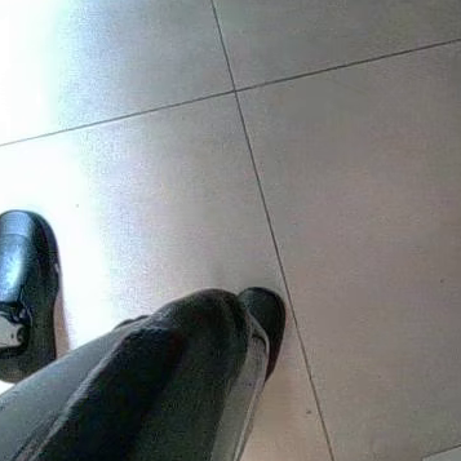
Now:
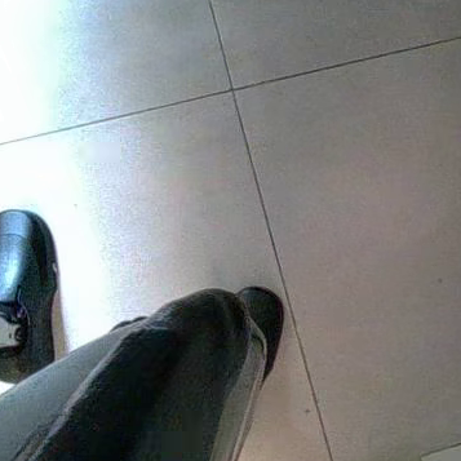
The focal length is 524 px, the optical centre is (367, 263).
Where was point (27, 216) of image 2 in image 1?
[30, 216]
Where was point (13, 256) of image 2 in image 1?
[16, 256]
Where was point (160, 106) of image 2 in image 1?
[164, 107]
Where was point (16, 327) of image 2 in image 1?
[18, 327]
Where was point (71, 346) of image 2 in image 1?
[73, 346]
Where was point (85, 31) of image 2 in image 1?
[89, 32]
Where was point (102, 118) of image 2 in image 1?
[106, 118]
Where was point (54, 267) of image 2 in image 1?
[57, 268]
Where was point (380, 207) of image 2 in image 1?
[382, 207]
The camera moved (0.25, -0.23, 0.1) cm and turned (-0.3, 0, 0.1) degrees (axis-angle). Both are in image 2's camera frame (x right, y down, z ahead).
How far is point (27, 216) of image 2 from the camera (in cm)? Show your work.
In image 1: (30, 216)
Lens distortion: small
With the camera's turn undone = (30, 216) rotated by (0.3, 0, -0.1) degrees = (30, 214)
Disparity in x = 30 - 27 = 3 px, too small to triangulate
Depth ≈ 60.4 cm
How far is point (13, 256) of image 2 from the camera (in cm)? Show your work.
In image 1: (16, 256)
Lens distortion: small
With the camera's turn undone = (16, 256) rotated by (0.3, 0, -0.1) degrees = (16, 254)
Disparity in x = 16 - 13 = 3 px, too small to triangulate
Depth ≈ 59.4 cm
